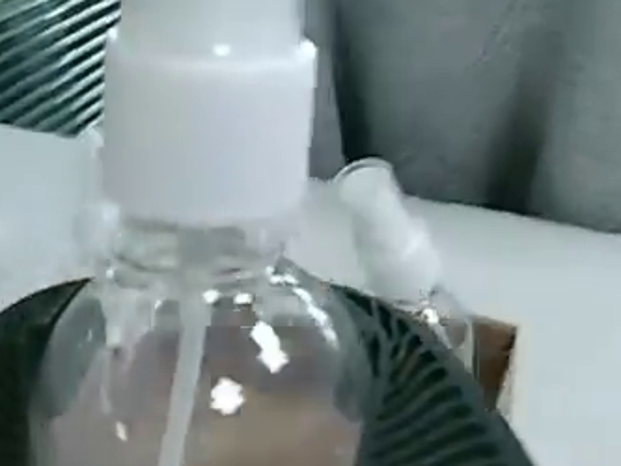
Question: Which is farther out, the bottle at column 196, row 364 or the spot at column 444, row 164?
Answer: the spot at column 444, row 164

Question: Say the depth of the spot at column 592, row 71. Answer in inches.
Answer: 16.1 in

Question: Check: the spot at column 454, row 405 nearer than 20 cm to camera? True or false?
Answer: true

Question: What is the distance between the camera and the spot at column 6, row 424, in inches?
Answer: 3.5 in

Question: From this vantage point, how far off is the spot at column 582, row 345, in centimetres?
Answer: 38.0 cm

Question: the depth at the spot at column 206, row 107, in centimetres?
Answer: 8.5 cm

